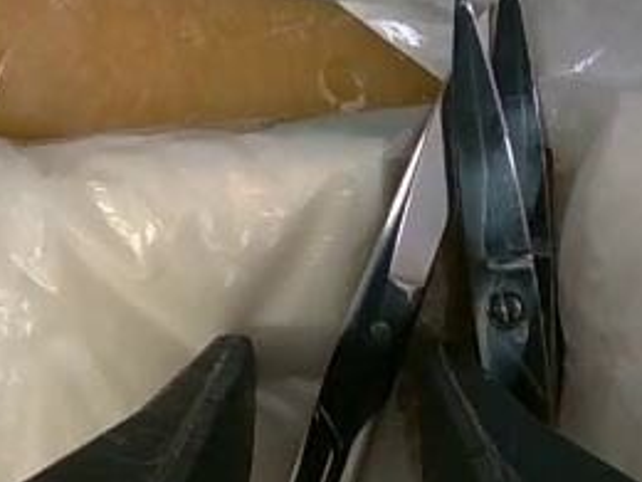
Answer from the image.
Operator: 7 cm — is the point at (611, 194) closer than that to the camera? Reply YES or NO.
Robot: NO
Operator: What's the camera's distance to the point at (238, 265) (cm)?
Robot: 14.2
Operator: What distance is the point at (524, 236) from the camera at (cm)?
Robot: 13.8
